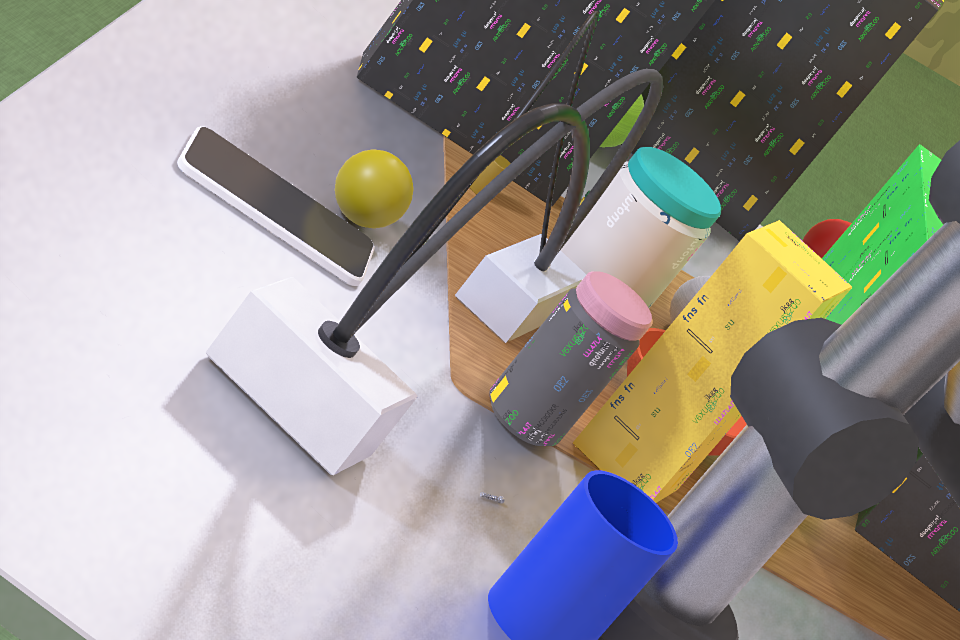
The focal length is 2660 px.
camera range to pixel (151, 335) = 1.62 m
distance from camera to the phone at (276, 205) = 1.85 m
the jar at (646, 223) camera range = 1.98 m
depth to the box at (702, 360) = 1.81 m
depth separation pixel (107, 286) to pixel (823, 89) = 0.69 m
